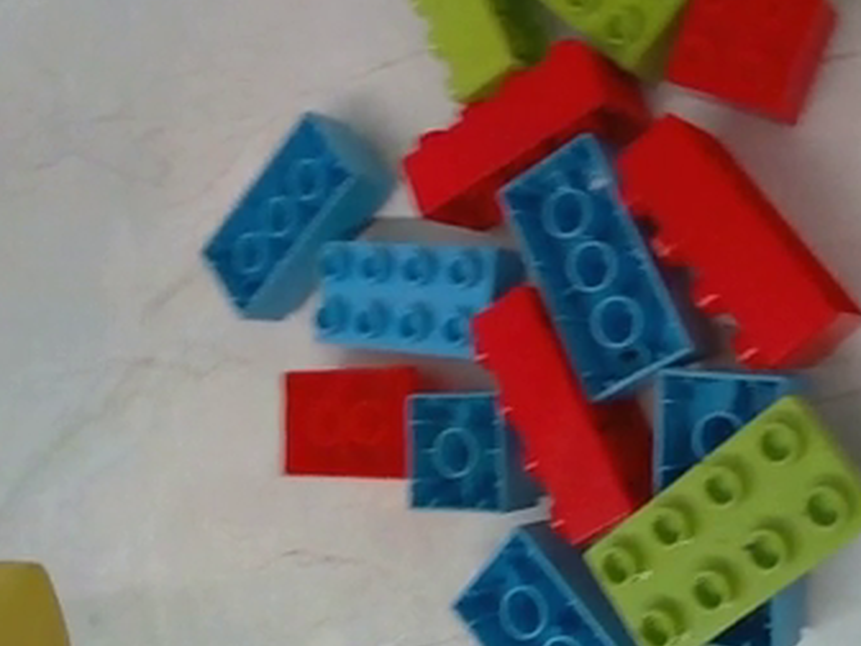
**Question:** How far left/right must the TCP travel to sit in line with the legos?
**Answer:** right by 1.5 cm

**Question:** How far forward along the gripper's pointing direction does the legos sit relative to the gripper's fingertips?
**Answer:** 16.6 cm

